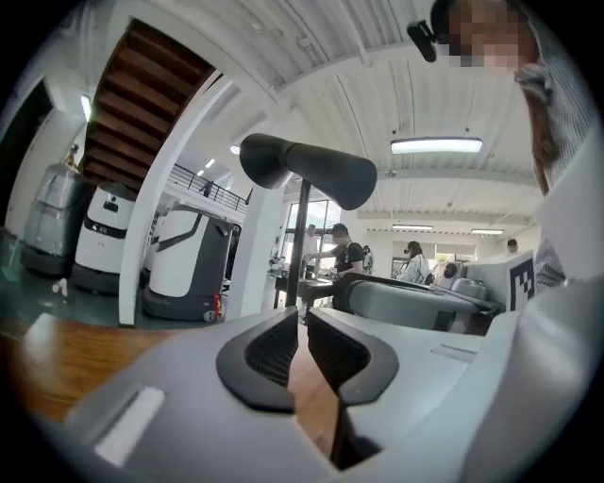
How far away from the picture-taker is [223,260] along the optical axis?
51.98 inches

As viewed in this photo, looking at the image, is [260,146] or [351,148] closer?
[260,146]

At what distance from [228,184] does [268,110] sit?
6.57 m

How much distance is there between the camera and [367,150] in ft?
6.22

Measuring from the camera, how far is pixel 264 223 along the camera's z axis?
1197 millimetres

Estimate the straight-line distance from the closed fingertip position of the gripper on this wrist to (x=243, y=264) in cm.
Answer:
114.3

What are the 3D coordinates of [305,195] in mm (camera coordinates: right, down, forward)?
(4, -50, 157)

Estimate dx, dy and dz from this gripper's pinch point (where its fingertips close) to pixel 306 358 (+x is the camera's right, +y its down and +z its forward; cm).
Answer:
(0.7, 35.9, 30.4)

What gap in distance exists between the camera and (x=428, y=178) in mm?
1774

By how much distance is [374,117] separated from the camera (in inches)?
51.95

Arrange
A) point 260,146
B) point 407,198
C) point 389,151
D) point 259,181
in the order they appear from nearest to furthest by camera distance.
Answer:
point 260,146 < point 259,181 < point 389,151 < point 407,198

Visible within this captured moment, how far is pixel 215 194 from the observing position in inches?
224.67

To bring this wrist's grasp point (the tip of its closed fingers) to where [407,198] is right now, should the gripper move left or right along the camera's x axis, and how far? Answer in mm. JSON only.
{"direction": "right", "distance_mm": 2461}

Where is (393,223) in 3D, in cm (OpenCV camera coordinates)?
(284.3, -53.2, 399.4)

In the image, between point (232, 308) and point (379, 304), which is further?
point (232, 308)

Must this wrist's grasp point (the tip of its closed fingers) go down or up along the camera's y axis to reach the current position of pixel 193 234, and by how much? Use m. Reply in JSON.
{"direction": "up", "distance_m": 0.105}

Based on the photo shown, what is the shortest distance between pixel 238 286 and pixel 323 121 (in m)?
2.18

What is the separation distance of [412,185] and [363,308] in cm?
335.4

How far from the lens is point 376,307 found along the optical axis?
0.09 metres

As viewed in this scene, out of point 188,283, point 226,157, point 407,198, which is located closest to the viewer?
point 188,283

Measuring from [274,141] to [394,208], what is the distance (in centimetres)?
415.8

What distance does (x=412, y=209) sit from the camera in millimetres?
3240

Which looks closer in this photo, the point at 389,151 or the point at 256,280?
the point at 256,280

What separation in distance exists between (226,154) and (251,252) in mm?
6572

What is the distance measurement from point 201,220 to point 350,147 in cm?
223.7

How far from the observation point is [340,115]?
1426 mm

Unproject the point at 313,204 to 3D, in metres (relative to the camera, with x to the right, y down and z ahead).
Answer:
(0.622, -1.878, 7.288)
